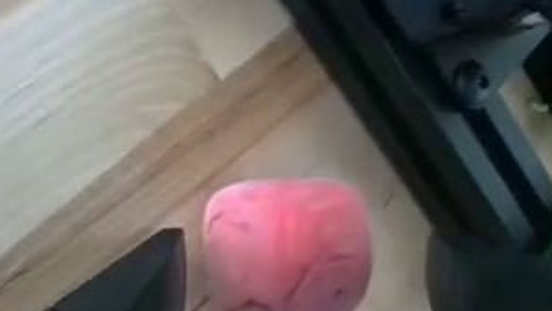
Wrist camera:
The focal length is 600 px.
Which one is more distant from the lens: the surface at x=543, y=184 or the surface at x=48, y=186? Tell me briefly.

It's the surface at x=543, y=184.

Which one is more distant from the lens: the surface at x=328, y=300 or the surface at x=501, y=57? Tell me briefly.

It's the surface at x=501, y=57.

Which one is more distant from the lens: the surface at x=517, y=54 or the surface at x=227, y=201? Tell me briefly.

It's the surface at x=517, y=54.

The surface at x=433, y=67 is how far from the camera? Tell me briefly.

Close to 4.6 inches.

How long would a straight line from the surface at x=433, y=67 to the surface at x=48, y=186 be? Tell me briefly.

It's about 3.0 inches.

